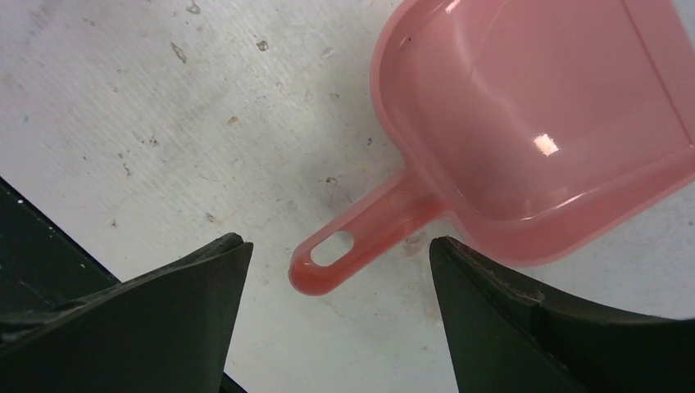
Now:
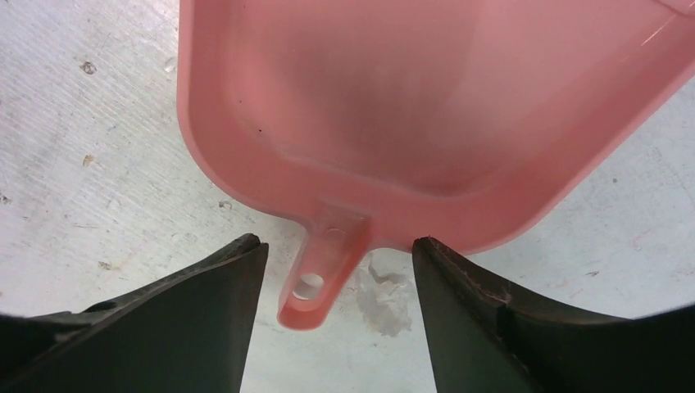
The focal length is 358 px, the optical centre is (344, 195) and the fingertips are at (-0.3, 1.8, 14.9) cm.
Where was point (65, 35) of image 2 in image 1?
[255, 18]
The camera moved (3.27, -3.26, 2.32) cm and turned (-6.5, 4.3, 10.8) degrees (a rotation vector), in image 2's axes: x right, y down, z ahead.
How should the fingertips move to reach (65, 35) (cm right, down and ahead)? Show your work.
In image 1: (255, 18)
Lens distortion: small
Without the rotation = (255, 18) rotated by (6.5, -4.3, -10.8) degrees = (180, -16)
Disparity in x = 180 - 65 = 115 px
Pixels from centre = 180 - 344 = -164 px
Depth = (focal length * move right - pixels from centre * move ahead) / disparity = (358 * 3.27 - (-164) * 2.32) / 115 = (1170.66 - (-380.48)) / 115 = 1551.14 / 115 = 13.5 cm
Right of the camera ~ -10.7 cm
Down from the camera ~ -6.2 cm
From the fingertips = (right, down, depth) - fingertips = (-10.7, -6.2, 13.5) - (-0.3, 1.8, 14.9) = (-10.4, -8.0, -1.4) cm
Between the fingers? no
